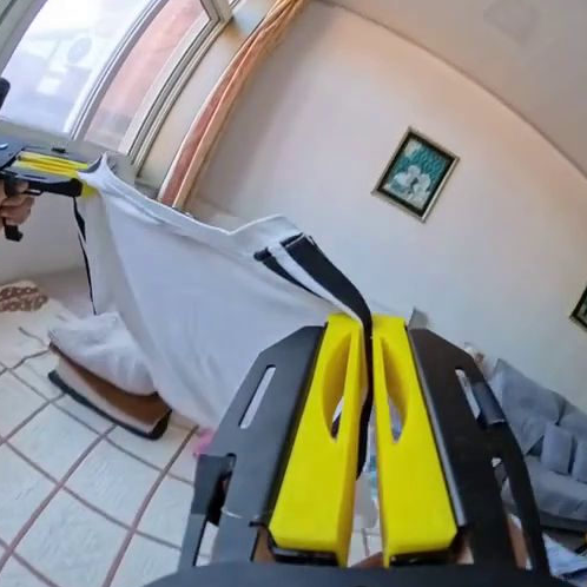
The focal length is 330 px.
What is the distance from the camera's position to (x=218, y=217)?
2662 mm

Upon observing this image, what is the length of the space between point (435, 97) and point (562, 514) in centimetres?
382.4

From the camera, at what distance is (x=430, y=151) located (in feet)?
8.18

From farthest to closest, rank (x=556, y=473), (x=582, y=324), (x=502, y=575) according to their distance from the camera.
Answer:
1. (x=582, y=324)
2. (x=556, y=473)
3. (x=502, y=575)

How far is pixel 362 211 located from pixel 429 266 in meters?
0.72

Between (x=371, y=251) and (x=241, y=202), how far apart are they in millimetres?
1112

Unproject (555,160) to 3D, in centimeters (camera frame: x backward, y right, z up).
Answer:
(-239.7, 235.5, 141.4)

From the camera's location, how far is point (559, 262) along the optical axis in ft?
8.13

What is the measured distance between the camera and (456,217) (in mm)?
2535

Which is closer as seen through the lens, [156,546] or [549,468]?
[156,546]

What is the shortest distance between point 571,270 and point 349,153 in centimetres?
236.0

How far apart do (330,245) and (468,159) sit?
55.10 inches

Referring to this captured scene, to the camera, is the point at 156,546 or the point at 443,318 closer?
the point at 156,546

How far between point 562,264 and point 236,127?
3143 mm

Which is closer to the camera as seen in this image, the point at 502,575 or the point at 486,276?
the point at 502,575

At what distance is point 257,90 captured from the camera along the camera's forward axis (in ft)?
8.15

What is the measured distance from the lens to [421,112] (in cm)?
245.4

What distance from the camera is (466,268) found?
257.0cm

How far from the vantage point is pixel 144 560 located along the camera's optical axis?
48.2 cm

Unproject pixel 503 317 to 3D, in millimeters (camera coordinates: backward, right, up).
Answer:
(-2570, 1877, -156)

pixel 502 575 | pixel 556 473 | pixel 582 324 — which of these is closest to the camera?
pixel 502 575

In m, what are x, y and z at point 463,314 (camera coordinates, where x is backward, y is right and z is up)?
(-2.600, 1.460, -0.139)

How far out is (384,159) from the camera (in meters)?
2.53
